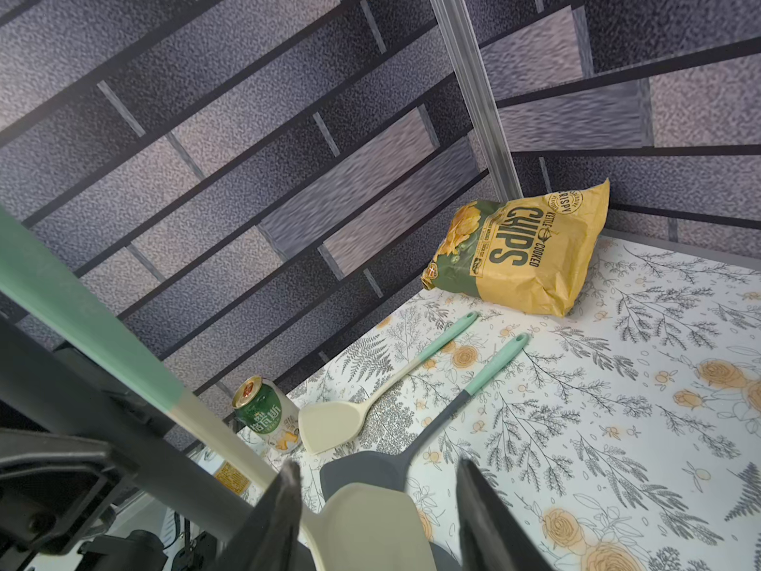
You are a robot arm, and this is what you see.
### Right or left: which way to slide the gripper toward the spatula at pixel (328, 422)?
Left.

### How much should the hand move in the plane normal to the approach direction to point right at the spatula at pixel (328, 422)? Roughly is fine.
Left 7 centimeters / down 28 centimeters.

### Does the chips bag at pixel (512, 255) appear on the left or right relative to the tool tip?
Right.

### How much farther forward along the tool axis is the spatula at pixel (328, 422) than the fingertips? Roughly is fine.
Around 28 centimeters.

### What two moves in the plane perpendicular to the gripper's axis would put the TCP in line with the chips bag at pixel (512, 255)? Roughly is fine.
Right 19 centimeters / down 7 centimeters.

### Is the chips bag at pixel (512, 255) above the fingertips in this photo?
Yes.

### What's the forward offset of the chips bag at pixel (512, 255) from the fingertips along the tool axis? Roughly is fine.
Around 38 centimeters.

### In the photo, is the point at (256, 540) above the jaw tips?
No.

